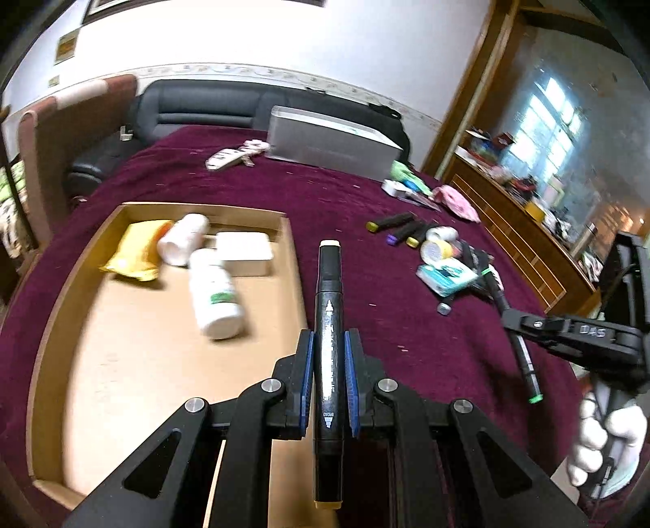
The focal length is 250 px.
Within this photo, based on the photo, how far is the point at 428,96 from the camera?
4.629 feet

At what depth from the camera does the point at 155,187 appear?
0.296 meters

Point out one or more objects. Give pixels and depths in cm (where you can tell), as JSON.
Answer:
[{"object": "maroon cloth", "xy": [252, 190], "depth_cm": 36.7}, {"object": "window", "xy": [548, 121]}, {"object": "dark sofa", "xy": [211, 106], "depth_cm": 106.0}, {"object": "wooden cabinet", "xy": [524, 243], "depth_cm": 84.5}, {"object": "white wall", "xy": [284, 36]}]

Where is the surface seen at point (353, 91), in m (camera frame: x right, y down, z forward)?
(0.183, -1.253, 1.361)

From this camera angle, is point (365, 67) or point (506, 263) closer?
point (506, 263)

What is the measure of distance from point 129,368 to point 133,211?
0.179 m

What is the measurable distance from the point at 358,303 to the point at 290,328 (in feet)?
0.317

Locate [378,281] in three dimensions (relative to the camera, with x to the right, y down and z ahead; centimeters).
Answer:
(6.3, 0.8, 29.9)

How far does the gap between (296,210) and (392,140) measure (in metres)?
1.421

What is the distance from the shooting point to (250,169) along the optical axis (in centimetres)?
41.6

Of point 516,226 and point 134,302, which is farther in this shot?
point 516,226

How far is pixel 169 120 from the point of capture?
1014 millimetres

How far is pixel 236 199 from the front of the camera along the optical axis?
1.106 ft

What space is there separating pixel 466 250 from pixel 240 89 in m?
1.443

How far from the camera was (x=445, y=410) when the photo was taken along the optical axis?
0.218ft

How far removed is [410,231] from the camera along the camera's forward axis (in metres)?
0.398

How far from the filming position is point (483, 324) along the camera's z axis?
30.4 centimetres

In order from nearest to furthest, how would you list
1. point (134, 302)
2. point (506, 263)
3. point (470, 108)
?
point (134, 302) → point (506, 263) → point (470, 108)
